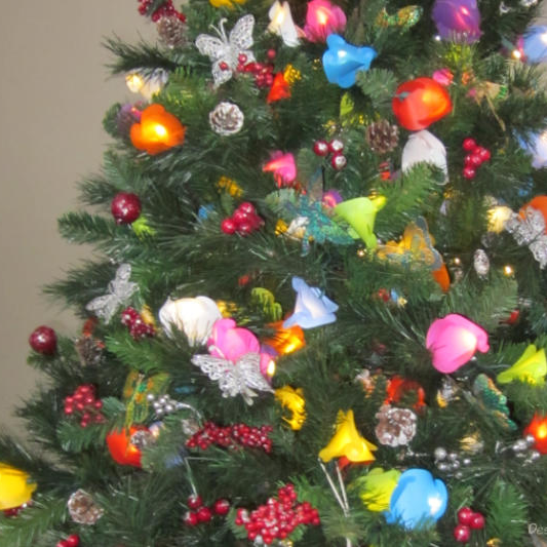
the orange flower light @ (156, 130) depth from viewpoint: 105.9 cm
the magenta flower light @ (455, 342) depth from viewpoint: 97.0 cm
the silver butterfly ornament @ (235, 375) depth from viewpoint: 96.0 cm
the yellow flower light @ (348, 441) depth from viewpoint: 95.9 cm
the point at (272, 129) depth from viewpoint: 110.4 cm
